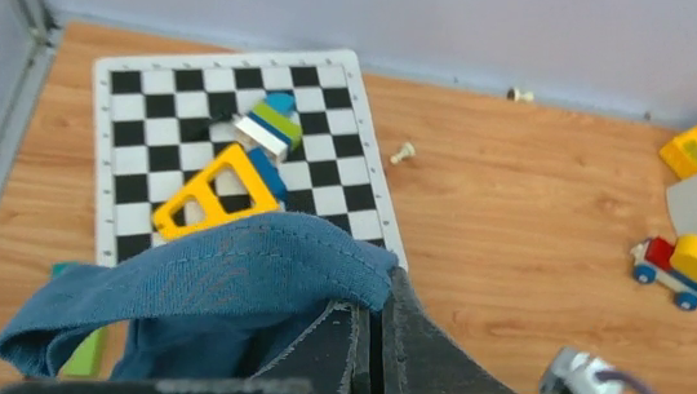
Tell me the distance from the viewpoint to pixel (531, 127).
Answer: Approx. 78.7 centimetres.
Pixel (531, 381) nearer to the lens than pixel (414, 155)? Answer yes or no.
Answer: Yes.
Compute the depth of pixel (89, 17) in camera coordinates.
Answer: Approx. 74.6 centimetres.
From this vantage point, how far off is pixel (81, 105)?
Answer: Approx. 68.4 centimetres.
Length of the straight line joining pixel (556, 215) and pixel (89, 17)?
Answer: Approx. 66.3 centimetres.
